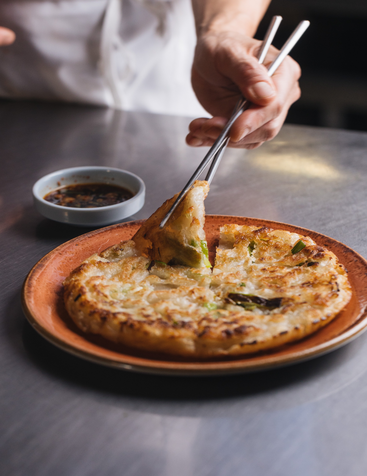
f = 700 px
What is the distance between the camera and the white ceramic dipping bowl in cm? Roughly is fine. Leave out the unit.
59
Figure out the length of the white ceramic dipping bowl. Report lengths in cm. Roughly is fine. Leave out the unit.
9
Planning a pinch grasp: is the pancake piece held by chopsticks near (177, 232) narrower than the 8 centimeters finger gap? Reply YES or NO.
YES
How about the metal chopsticks near (239, 109), does it exceed 2 centimeters across? Reply YES or NO.
NO
Between the pancake piece held by chopsticks near (177, 232) and the metal chopsticks near (239, 109), which is at greater depth?
metal chopsticks
